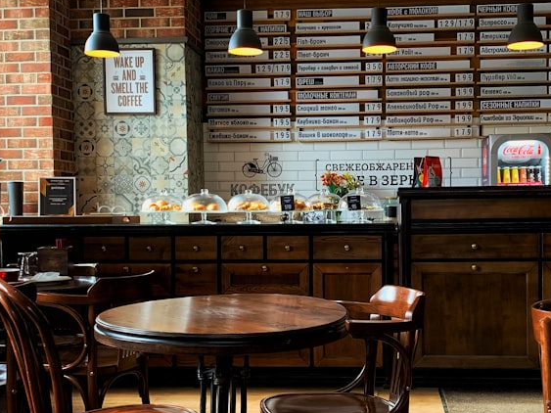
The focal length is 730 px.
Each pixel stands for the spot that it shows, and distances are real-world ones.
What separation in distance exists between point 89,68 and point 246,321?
5.33m

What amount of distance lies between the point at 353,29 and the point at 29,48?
2.93 meters

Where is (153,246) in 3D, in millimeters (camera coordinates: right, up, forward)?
(-764, -253, 4674)

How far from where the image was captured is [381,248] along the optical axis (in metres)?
4.43

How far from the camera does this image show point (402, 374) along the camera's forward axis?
7.34 feet

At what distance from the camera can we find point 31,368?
6.74 feet

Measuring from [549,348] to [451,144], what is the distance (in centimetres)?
539

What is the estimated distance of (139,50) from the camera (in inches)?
272

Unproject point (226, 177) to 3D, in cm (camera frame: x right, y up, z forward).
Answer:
(-48, 28, 738)

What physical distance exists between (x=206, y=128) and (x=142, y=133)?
69 centimetres

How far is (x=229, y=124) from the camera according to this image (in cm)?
726

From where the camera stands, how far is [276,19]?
724 centimetres

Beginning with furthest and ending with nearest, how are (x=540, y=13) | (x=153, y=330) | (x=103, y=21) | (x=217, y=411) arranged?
(x=540, y=13) → (x=103, y=21) → (x=217, y=411) → (x=153, y=330)

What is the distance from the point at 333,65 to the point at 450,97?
1.18 m

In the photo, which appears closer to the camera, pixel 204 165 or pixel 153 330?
pixel 153 330

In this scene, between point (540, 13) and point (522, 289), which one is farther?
point (540, 13)

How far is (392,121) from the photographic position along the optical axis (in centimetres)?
704

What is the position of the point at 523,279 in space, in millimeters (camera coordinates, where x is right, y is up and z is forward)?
(1484, -435, 4253)

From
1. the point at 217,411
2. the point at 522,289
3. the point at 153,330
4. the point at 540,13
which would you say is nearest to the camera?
the point at 153,330

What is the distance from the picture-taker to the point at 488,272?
14.0ft

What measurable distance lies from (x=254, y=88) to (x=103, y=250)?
119 inches

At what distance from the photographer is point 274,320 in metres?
2.17
